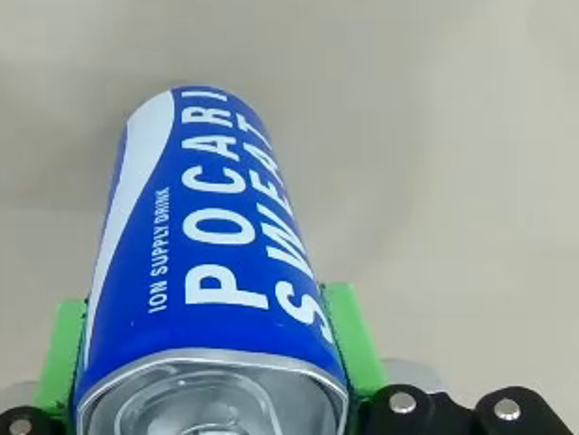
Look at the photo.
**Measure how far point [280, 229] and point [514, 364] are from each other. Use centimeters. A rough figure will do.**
21 centimetres

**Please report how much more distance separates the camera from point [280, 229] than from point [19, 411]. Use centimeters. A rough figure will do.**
4 centimetres

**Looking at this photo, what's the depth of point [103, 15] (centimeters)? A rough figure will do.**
20 centimetres

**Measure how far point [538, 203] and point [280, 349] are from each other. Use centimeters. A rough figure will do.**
19 centimetres

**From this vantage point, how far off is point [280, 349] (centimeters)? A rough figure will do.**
11 centimetres

